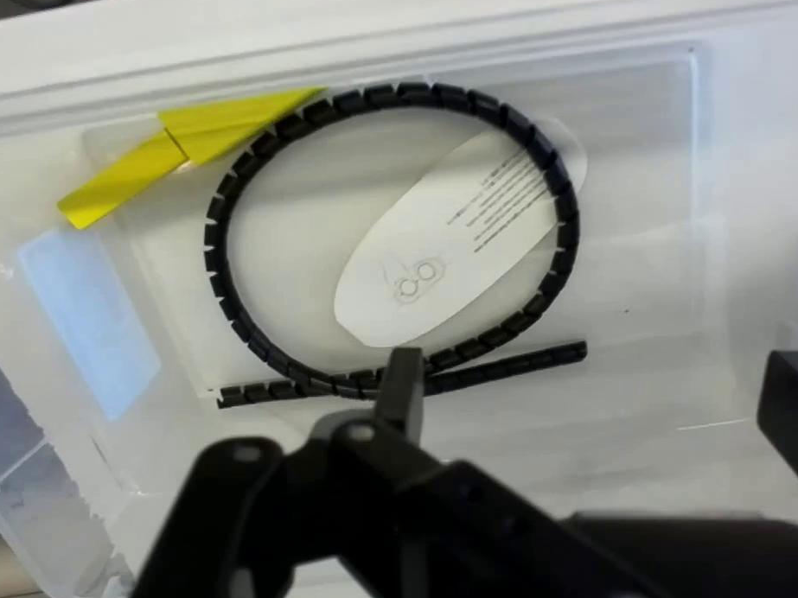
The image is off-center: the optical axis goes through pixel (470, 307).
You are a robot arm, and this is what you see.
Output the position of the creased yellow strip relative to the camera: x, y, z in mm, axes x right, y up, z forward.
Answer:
[-96, 73, 253]
